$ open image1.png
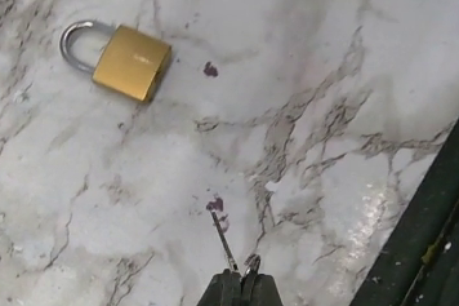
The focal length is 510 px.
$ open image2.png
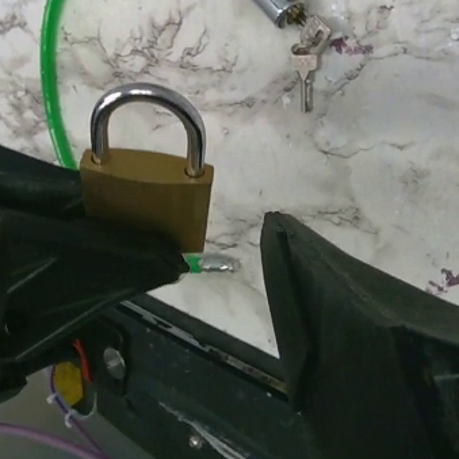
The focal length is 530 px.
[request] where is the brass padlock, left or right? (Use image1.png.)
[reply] left
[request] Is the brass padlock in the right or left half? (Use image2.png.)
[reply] left
